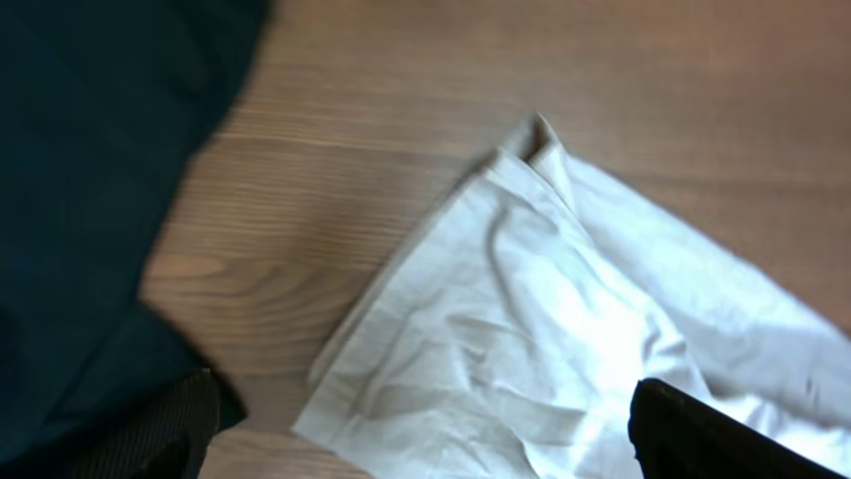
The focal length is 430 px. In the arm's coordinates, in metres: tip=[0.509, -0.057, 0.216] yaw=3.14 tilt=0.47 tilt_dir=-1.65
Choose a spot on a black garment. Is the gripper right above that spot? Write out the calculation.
Black garment: at (122, 68)
Going straight down, the gripper lands at: (413, 289)
Offset right in the picture ~ -0.201 m
Offset up in the picture ~ 0.153 m
Picture right, in the arm's axes = (cos(yaw), sin(yaw)) = (cos(3.14), sin(3.14)) = (-1.000, 0.002)
Picture up, in the arm's axes = (-sin(yaw), cos(yaw)) = (-0.002, -1.000)
Move = offset right * picture right + offset up * picture up = -0.201 * (-1.000, 0.002) + 0.153 * (-0.002, -1.000) = (0.201, -0.153) m
Goal = tip + move = (0.509, -0.057) + (0.201, -0.153) = (0.710, -0.210) m
Distance to move = sqrt(0.201**2 + (-0.153)**2) = 0.253 m
Lined up (within 0.02 m)? 0.253 >= 0.02, so no
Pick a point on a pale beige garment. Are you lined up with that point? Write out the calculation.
Pale beige garment: at (553, 294)
Going straight down, the gripper lands at: (413, 289)
Offset right in the picture ~ 0.104 m
Offset up in the picture ~ -0.003 m
Picture right, in the arm's axes = (cos(yaw), sin(yaw)) = (cos(3.14), sin(3.14)) = (-1.000, 0.002)
Picture up, in the arm's axes = (-sin(yaw), cos(yaw)) = (-0.002, -1.000)
Move = offset right * picture right + offset up * picture up = 0.104 * (-1.000, 0.002) + (-0.003) * (-0.002, -1.000) = (-0.104, 0.003) m
Goal = tip + move = (0.509, -0.057) + (-0.104, 0.003) = (0.405, -0.054) m
Distance to move = sqrt((-0.104)**2 + 0.003**2) = 0.104 m
Lined up (within 0.02 m)? 0.104 >= 0.02, so no
